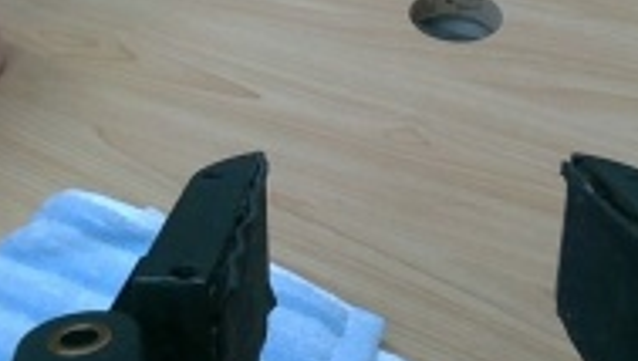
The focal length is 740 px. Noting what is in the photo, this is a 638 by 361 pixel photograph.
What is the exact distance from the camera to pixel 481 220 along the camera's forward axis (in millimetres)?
290

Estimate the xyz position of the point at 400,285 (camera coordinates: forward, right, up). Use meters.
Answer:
(0.272, 0.030, -0.039)

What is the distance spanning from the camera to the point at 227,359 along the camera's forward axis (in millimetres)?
76

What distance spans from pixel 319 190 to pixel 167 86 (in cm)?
10.1

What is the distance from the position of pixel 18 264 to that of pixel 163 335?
0.21 metres

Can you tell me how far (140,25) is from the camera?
1.279 feet

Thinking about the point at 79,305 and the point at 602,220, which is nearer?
the point at 602,220

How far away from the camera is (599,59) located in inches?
14.10

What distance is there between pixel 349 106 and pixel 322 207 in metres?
0.06

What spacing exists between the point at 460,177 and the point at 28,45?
0.23 meters

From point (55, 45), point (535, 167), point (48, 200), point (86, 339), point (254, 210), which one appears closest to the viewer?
point (86, 339)

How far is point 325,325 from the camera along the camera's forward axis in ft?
0.79

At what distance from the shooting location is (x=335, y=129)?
330 mm

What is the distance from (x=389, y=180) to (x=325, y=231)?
37 mm

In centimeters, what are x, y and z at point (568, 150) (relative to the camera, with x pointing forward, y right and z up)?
(31.5, 10.9, 1.3)

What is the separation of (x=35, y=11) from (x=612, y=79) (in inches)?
11.92

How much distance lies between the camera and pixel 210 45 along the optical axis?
14.79 inches

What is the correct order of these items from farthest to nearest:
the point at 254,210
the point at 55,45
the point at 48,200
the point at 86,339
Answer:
the point at 55,45 → the point at 48,200 → the point at 254,210 → the point at 86,339

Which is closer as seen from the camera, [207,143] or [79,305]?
[79,305]

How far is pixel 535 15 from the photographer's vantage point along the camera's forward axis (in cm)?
38.5

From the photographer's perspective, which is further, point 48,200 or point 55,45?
point 55,45

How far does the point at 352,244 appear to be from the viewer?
0.935ft

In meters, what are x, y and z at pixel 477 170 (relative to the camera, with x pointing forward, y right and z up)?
(0.309, 0.068, 0.004)
